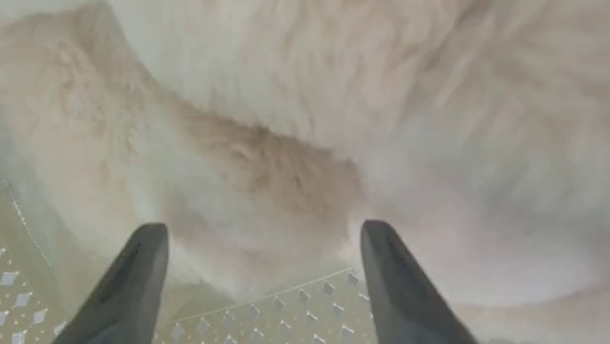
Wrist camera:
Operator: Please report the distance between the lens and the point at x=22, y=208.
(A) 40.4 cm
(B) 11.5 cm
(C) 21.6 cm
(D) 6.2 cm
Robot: C
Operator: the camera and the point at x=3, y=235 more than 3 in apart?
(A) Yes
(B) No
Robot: A
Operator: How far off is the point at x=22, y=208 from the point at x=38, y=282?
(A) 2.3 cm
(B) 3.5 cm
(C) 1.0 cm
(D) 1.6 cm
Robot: B
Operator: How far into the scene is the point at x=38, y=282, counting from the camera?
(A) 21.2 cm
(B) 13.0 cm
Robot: A
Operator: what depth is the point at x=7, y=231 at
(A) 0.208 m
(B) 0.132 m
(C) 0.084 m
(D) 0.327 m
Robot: A
